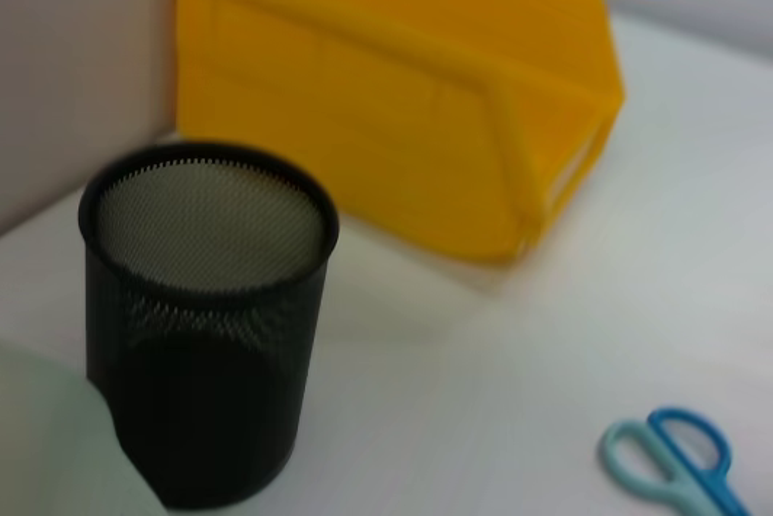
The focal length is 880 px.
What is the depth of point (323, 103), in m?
0.430
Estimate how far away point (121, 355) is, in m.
0.276
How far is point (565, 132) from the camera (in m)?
0.485
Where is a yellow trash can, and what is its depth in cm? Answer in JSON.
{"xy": [429, 69], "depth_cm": 38.6}
